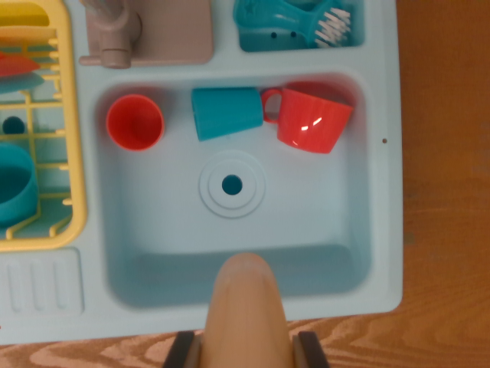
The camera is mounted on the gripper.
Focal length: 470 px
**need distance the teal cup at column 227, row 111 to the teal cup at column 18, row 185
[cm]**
about 17.6 cm

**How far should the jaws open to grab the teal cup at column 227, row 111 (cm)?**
about 3.6 cm

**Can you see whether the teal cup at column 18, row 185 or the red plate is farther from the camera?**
the teal cup

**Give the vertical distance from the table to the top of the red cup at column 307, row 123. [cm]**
about 8.7 cm

